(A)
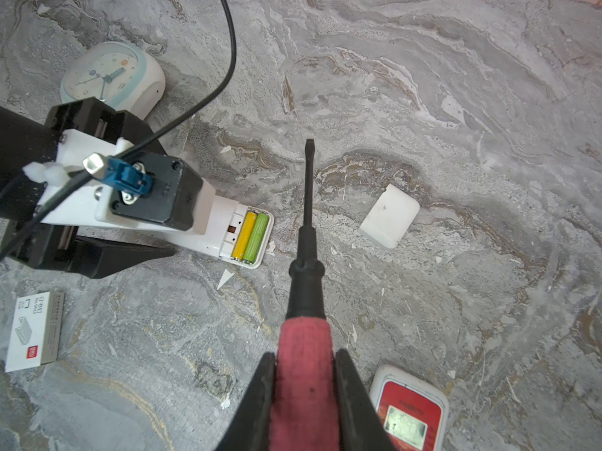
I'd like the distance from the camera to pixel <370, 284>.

Approximately 22.7 centimetres

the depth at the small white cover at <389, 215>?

Approximately 23.1 centimetres

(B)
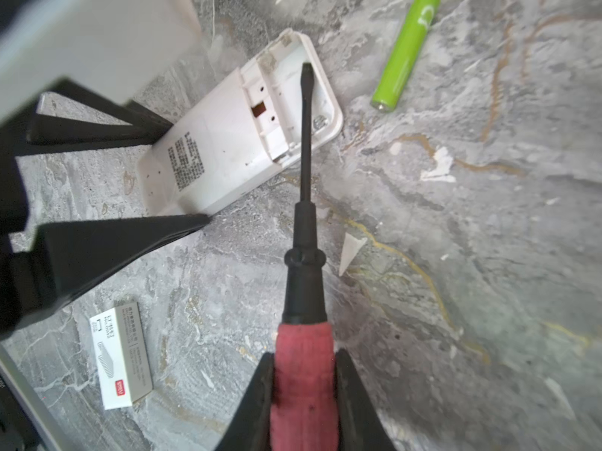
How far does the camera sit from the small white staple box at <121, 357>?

Approximately 16.0 centimetres

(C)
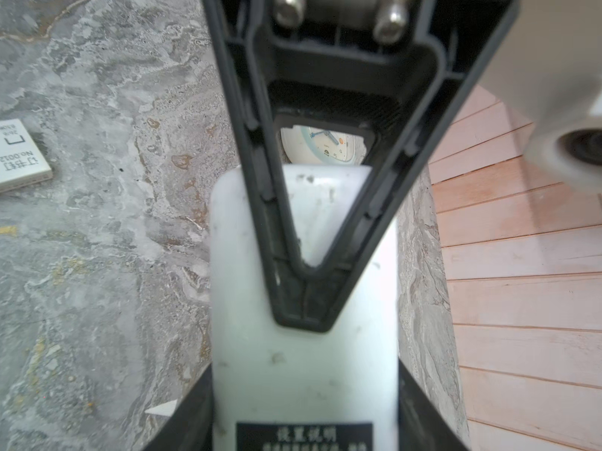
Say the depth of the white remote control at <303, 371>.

Approximately 6.7 centimetres

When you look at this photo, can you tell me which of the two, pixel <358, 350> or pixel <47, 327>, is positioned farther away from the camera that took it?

Pixel <47, 327>

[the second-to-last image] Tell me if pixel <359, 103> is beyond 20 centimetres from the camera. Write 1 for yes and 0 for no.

0

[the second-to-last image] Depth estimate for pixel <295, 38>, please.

Approximately 12.0 centimetres

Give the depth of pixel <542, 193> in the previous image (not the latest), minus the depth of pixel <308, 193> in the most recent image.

2.2 centimetres

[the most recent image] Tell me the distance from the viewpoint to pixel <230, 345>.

Approximately 6.9 centimetres

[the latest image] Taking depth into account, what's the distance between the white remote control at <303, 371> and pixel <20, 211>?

Approximately 18.4 centimetres

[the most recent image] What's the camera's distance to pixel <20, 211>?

Approximately 14.5 centimetres

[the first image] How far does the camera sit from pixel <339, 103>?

Approximately 28.7 centimetres

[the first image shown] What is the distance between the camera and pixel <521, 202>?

Approximately 23.9 centimetres

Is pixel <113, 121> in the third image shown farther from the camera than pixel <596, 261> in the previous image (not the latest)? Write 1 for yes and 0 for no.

1

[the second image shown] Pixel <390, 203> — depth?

Approximately 10.8 centimetres

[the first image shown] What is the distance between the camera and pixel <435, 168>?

Approximately 25.6 centimetres

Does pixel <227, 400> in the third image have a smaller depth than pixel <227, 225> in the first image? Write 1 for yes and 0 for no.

1

